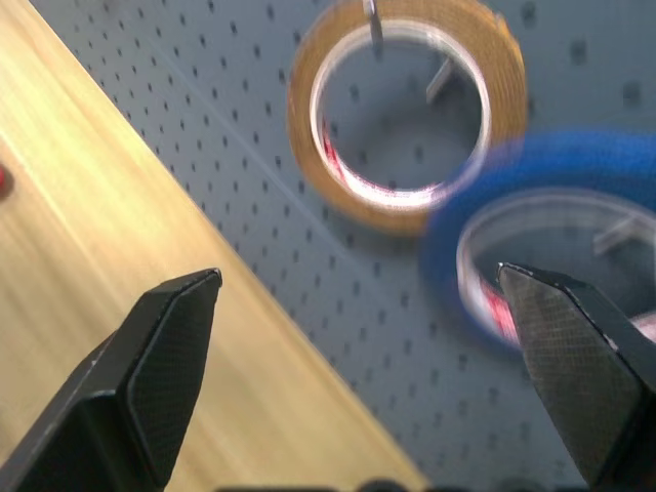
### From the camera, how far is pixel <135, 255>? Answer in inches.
It's about 11.8 in away.

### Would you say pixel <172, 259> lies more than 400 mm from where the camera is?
No.

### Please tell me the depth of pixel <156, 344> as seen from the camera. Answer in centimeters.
It's roughly 6.9 cm from the lens.

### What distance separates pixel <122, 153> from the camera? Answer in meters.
0.341 m from the camera.

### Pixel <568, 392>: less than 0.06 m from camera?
No.

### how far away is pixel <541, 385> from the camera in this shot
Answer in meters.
Around 0.086 m.

